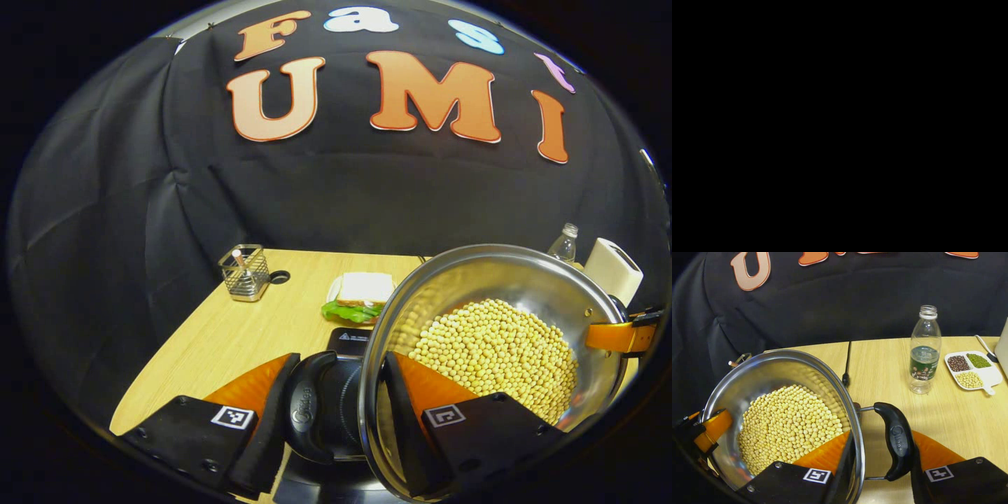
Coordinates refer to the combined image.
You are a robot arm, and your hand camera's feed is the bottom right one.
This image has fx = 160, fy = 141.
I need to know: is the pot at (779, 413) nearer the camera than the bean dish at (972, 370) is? Yes
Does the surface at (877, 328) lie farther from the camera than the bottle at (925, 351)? Yes
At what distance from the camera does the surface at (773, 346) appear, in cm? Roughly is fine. 67 cm
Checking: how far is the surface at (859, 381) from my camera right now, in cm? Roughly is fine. 41 cm
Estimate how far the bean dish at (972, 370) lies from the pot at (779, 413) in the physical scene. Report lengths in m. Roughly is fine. 0.46 m
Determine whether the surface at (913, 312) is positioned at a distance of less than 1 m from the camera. Yes
